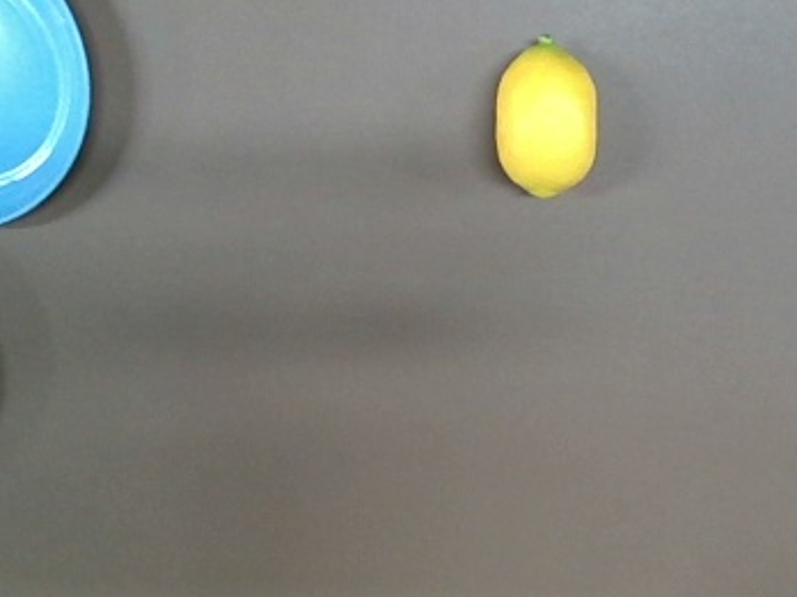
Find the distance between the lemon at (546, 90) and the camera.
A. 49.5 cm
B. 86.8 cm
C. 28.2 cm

A

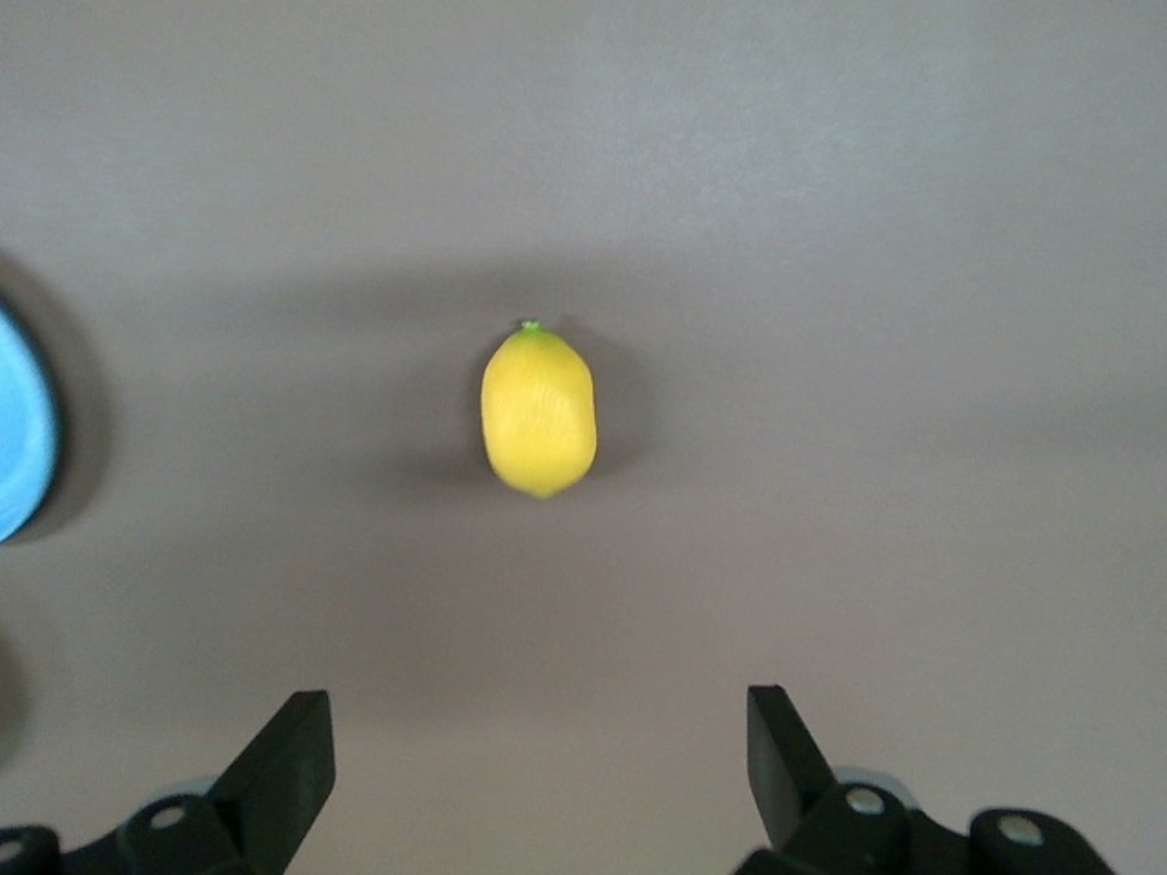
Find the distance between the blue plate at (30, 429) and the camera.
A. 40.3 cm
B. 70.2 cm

A

